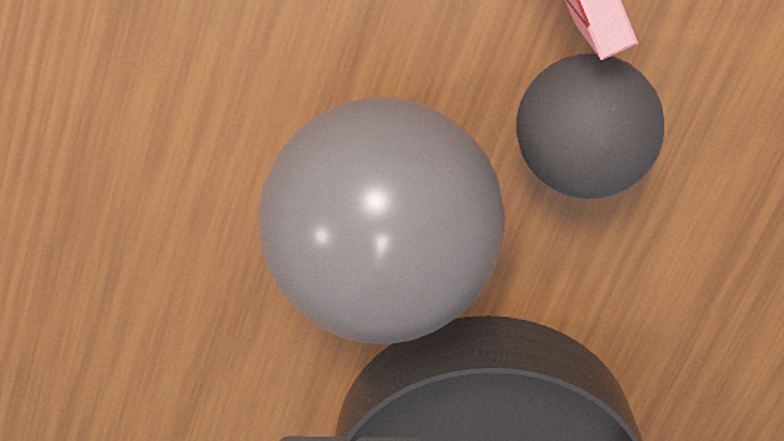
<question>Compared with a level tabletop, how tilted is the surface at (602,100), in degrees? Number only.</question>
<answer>37</answer>
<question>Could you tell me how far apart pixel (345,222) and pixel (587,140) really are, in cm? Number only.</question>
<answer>6.6</answer>
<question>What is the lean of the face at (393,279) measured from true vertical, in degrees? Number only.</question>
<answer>81</answer>
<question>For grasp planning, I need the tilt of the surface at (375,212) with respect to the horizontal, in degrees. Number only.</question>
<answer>24</answer>
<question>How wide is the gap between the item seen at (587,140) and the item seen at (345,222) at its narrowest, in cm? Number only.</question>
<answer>1.0</answer>
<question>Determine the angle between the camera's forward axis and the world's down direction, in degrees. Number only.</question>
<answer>25</answer>
